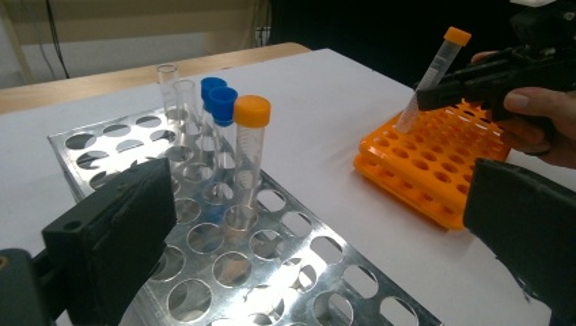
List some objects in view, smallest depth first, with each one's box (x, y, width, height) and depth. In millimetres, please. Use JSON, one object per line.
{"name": "metal test tube rack", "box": [48, 109, 395, 217], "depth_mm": 152}
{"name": "clear glass test tube", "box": [234, 95, 36, 114], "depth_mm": 161}
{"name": "clear glass test tube", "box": [156, 62, 23, 58], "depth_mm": 217}
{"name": "clear glass test tube", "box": [174, 79, 27, 57], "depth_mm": 225}

